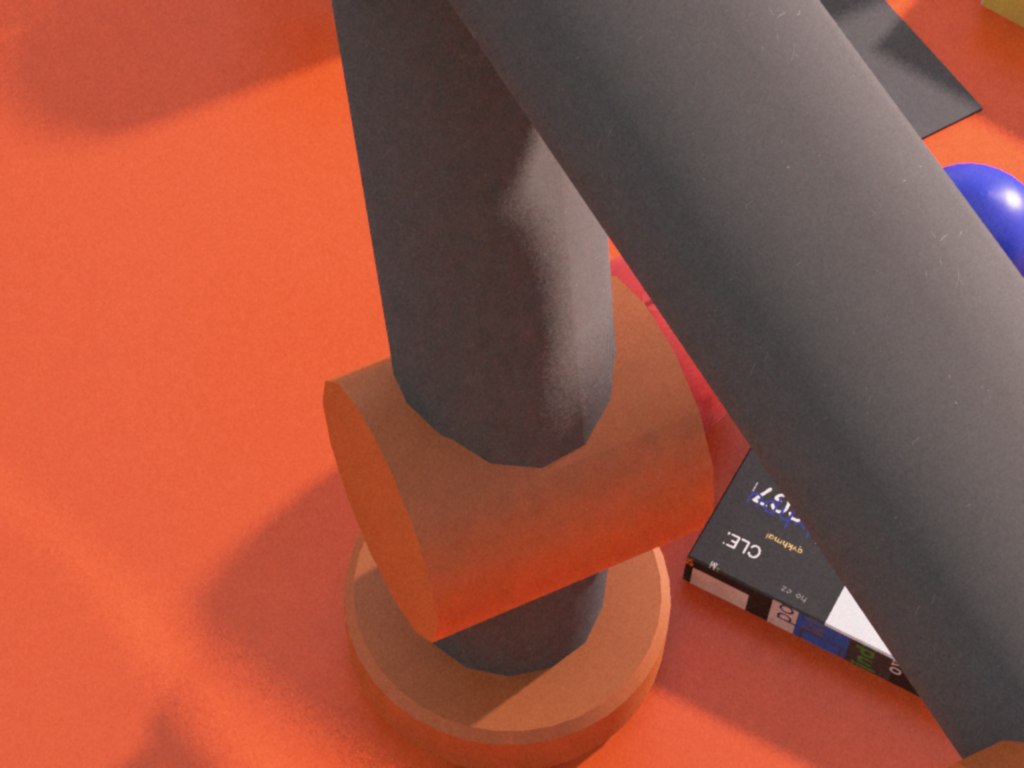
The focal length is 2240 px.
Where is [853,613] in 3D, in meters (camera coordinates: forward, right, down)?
(0.908, 0.138, 0.093)

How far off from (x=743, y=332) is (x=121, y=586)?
470mm

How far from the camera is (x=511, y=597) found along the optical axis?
2.552ft

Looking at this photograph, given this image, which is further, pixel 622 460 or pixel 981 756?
pixel 622 460

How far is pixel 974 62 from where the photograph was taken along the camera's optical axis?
43.03 inches

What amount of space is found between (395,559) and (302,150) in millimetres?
315

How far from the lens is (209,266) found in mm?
1016

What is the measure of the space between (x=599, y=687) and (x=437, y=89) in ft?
1.020

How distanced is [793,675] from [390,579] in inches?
7.58

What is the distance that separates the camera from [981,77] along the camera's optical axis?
1088 millimetres

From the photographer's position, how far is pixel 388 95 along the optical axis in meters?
0.652

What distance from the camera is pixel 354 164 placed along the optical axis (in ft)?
3.441

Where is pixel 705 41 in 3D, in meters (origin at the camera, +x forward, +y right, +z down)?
(0.529, 0.046, -0.081)

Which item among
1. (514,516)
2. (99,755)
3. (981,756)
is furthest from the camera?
(99,755)

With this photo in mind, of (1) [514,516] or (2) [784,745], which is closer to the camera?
(1) [514,516]

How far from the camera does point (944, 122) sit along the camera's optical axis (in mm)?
1069

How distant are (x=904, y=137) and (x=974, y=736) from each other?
5.57 inches

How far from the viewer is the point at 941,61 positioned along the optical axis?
1.093 meters

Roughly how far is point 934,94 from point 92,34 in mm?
408

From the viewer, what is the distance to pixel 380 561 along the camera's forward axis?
32.46 inches

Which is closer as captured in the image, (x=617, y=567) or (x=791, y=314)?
(x=791, y=314)

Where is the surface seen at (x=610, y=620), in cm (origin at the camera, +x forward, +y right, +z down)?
(88.8, 3.9, 9.4)

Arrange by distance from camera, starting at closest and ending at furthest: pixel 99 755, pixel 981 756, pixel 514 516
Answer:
pixel 981 756 → pixel 514 516 → pixel 99 755
